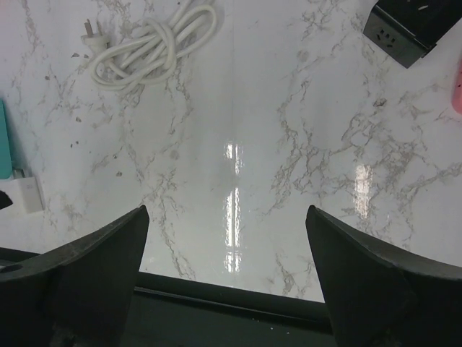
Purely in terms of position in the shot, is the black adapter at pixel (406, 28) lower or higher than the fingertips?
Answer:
higher
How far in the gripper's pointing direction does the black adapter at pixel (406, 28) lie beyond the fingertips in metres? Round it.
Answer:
about 0.16 m
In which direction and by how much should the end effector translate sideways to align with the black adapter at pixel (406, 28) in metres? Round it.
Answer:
right 0.15 m
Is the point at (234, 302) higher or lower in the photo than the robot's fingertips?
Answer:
lower
